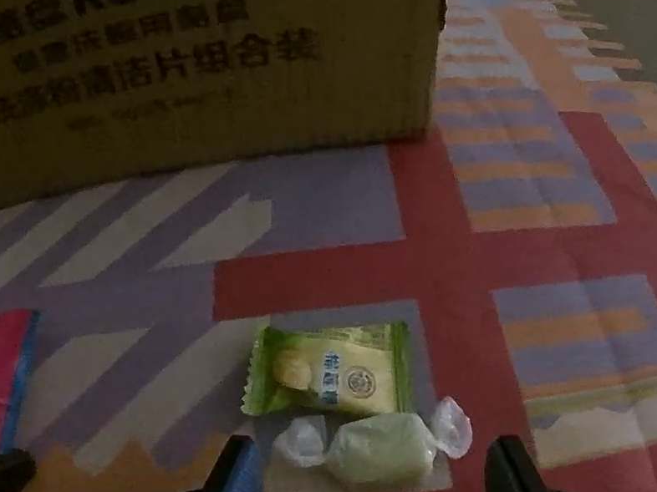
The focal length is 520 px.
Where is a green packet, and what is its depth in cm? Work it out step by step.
Pixel: (354, 372)
Endpoints: (248, 372), (409, 368)
Apparent span = sqrt((409 - 248)^2 + (372 - 368)^2) = 161 px
Physical span ≈ 4.7 cm
Distance = focal length * physical span / apparent span = 520 * 4.7 / 161 = 15.2 cm
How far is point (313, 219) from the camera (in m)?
0.189
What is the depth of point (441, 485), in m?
0.135
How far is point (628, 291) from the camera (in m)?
0.170
